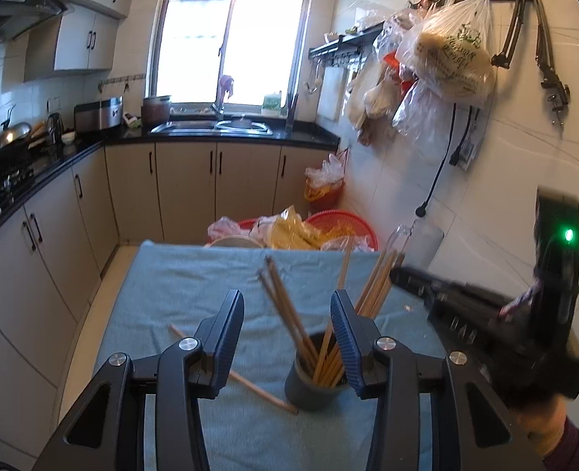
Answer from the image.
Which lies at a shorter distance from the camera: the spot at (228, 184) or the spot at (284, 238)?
spot at (284, 238)
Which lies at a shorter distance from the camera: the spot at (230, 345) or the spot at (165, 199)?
spot at (230, 345)
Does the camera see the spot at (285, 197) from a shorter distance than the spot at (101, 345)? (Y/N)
N
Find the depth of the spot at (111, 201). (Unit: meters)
1.29
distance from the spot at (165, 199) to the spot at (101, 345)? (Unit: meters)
1.26
